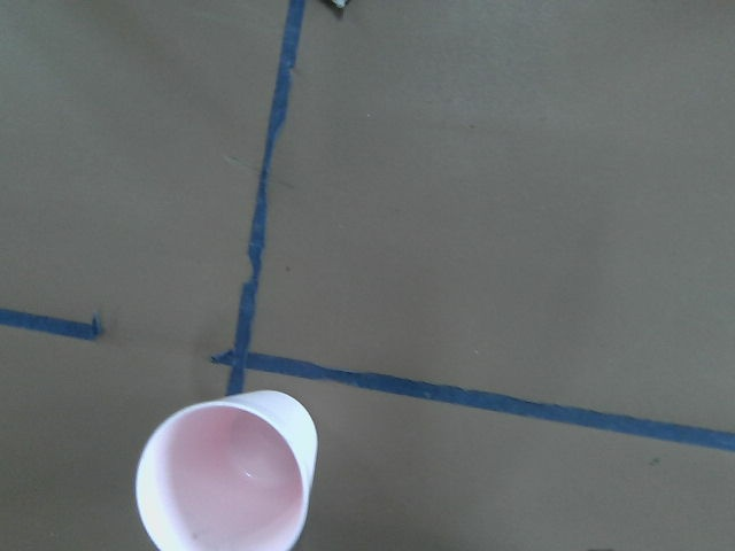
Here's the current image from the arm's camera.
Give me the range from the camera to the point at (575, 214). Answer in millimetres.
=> 304 millimetres
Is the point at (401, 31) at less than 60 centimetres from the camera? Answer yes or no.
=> yes
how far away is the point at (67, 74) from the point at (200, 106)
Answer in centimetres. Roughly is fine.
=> 9 centimetres
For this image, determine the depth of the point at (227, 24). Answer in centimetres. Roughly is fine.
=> 33 centimetres
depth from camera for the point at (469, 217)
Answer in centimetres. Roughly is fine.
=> 31 centimetres
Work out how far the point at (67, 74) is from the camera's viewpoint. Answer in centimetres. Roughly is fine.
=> 33 centimetres
